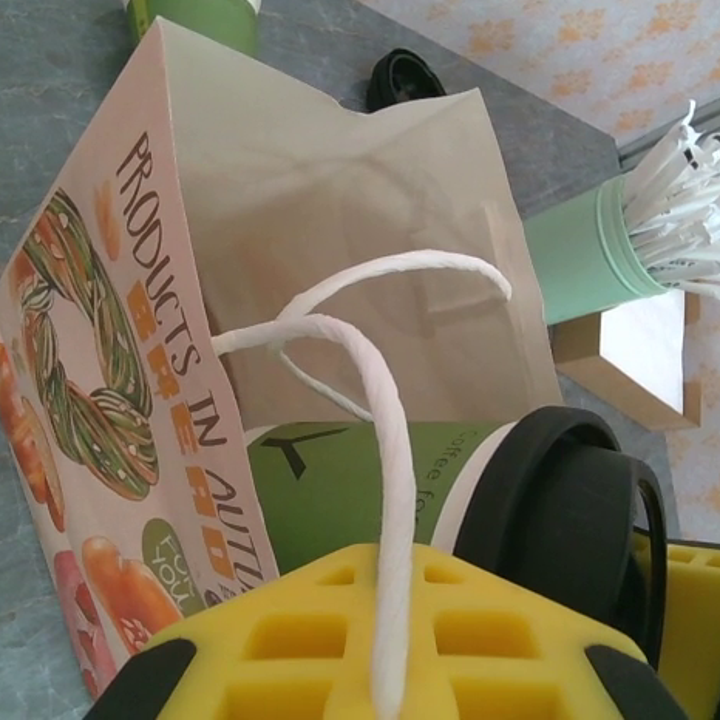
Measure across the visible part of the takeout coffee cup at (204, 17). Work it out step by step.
Real size ≈ 7.7 cm
Endpoints: (129, 17), (255, 17)
Size in the image = 255 - 129 = 126 px
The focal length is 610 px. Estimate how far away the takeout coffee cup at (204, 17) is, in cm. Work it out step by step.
Depth = focal length * real size / size in the image = 610 * 7.7 / 126 = 37.3 cm
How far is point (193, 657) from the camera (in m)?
0.061
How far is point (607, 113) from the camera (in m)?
0.790
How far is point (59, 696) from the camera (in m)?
0.310
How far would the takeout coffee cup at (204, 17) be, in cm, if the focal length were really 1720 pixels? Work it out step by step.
Depth = focal length * real size / size in the image = 1720 * 7.7 / 126 = 105.1 cm
